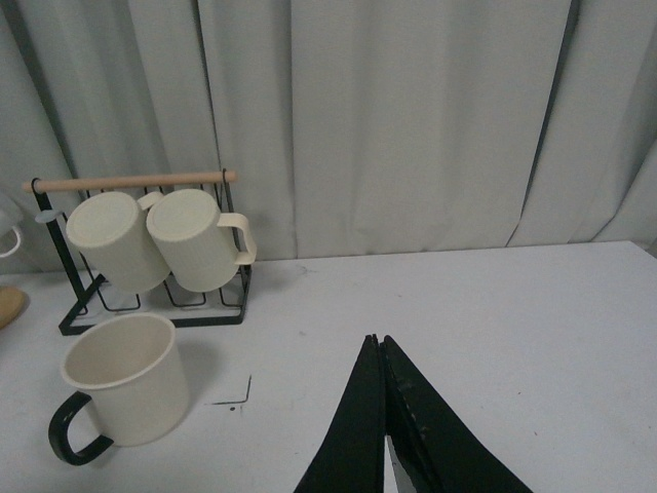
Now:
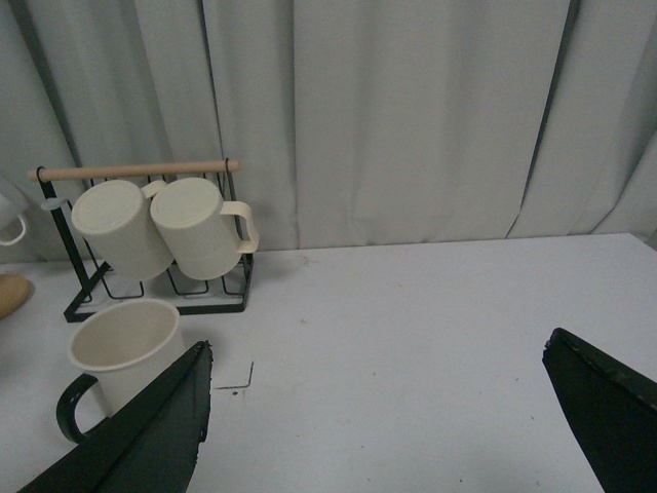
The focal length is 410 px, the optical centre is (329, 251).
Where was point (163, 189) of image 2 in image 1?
[160, 201]
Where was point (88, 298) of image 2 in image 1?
[84, 310]
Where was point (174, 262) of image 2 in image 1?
[170, 274]
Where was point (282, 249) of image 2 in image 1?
[281, 258]
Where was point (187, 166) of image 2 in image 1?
[184, 177]
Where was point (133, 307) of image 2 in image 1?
[129, 322]
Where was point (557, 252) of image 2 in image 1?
[558, 260]
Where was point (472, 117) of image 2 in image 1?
[472, 126]
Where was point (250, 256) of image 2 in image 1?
[248, 267]
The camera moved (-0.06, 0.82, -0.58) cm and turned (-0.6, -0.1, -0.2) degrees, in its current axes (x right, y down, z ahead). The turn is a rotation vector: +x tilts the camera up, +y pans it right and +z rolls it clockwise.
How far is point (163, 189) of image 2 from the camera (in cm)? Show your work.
Match in image 1: (160, 201)
Lens distortion: small
Corrected for the turn = (160, 201) rotated by (0.6, 0.1, 0.2) degrees = (161, 196)
Parallax in y = 196 - 189 = 7 px, too small to triangulate
Estimated depth: about 44.2 cm
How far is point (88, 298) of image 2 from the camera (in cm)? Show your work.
Match in image 1: (84, 310)
Lens distortion: small
Corrected for the turn = (84, 310) rotated by (0.6, 0.1, 0.2) degrees = (85, 305)
Parallax in y = 305 - 298 = 7 px, too small to triangulate
Estimated depth: about 53.9 cm
